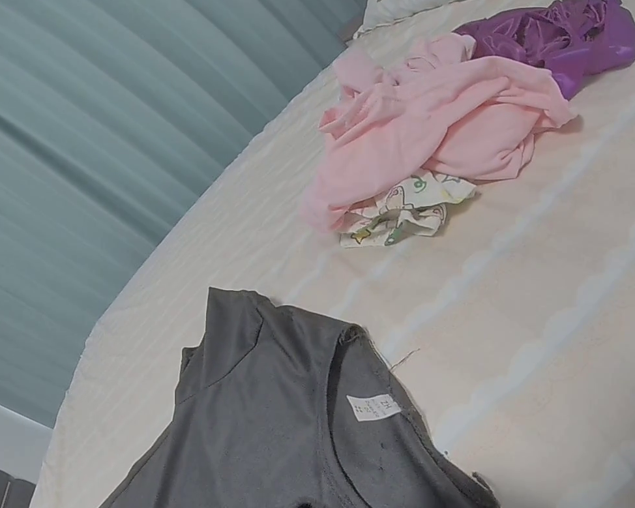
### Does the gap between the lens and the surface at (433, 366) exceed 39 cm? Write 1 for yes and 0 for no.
0

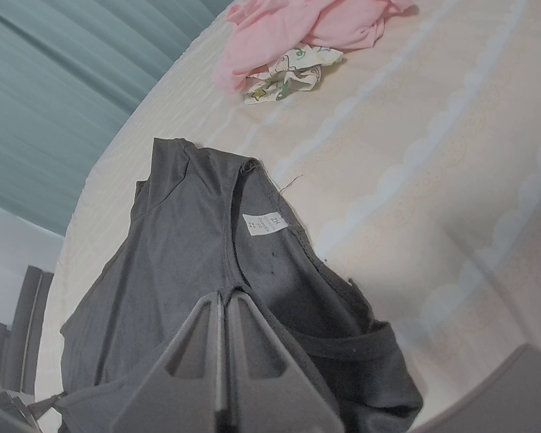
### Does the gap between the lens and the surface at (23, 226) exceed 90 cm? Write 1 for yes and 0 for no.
1

